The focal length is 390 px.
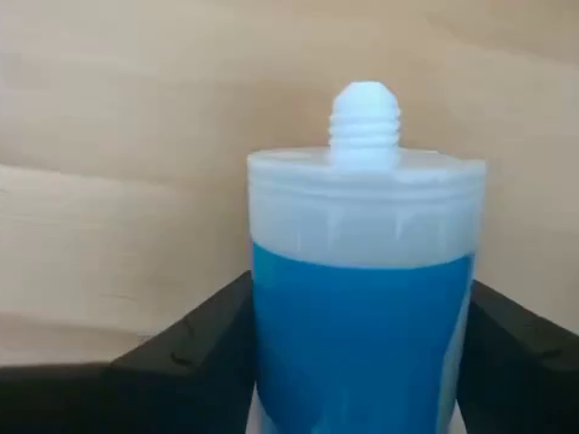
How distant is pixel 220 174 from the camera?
0.321 ft

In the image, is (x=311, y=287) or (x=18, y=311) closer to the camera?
(x=311, y=287)

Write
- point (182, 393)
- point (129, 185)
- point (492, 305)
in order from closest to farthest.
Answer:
point (182, 393) → point (492, 305) → point (129, 185)

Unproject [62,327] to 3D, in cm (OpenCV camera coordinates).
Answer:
(-6.1, 3.0, 10.7)

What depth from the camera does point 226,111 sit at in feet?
0.31

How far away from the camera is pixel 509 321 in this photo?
0.233 feet

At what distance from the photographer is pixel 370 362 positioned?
7.0 centimetres

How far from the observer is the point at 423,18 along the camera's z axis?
9.0 cm

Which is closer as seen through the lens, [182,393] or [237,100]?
[182,393]

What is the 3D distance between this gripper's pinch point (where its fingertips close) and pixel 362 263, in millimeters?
42

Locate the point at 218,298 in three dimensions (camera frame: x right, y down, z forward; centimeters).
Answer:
(-1.5, 1.8, 8.5)

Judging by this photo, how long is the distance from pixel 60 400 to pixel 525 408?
0.07m

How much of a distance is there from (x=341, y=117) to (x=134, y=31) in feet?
0.17

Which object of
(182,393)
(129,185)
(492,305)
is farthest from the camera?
(129,185)

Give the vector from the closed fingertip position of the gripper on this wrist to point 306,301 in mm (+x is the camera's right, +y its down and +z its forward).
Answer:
(-12, -4, -37)

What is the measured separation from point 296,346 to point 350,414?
0.052 ft

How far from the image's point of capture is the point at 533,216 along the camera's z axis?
0.331 ft

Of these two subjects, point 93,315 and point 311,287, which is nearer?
point 311,287

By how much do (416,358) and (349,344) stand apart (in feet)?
0.04

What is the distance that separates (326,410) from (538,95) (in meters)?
0.09

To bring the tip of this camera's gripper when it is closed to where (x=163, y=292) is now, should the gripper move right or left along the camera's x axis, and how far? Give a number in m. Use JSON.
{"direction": "left", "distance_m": 0.049}

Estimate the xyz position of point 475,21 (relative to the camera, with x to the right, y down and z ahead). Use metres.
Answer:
(0.044, -0.046, 0.090)

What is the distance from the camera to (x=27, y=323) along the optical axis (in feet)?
0.35

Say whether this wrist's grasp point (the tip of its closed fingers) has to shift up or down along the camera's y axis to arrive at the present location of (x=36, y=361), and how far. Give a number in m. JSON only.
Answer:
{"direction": "down", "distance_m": 0.020}

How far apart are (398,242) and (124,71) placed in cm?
7.3

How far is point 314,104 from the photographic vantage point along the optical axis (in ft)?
0.31

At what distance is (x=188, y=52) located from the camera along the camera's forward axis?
0.300 feet
